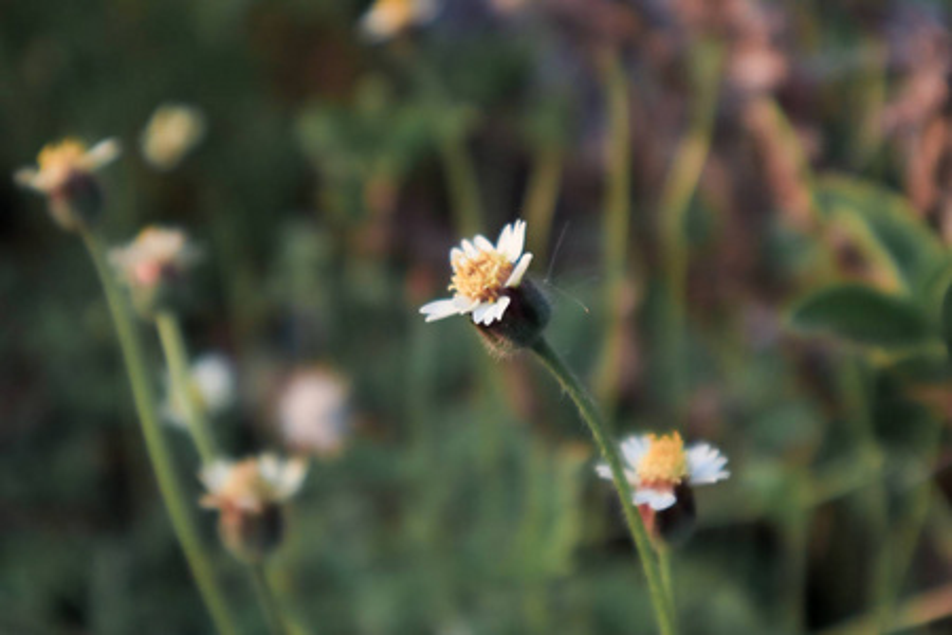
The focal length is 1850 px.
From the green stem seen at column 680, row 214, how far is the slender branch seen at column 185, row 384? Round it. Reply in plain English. In the real scene, the green stem seen at column 680, row 214 and the slender branch seen at column 185, row 384 are separated by 10 centimeters, point to point.
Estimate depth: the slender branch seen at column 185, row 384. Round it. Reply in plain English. The distance between the lens and the slender branch seen at column 185, row 384 is 25 centimeters.
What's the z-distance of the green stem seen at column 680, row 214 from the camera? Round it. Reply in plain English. Looking through the camera, the green stem seen at column 680, row 214 is about 31 centimeters away.
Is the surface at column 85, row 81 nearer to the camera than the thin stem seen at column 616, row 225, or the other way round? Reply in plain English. Checking the thin stem seen at column 616, row 225 against the surface at column 85, row 81, the one with less depth is the thin stem seen at column 616, row 225.
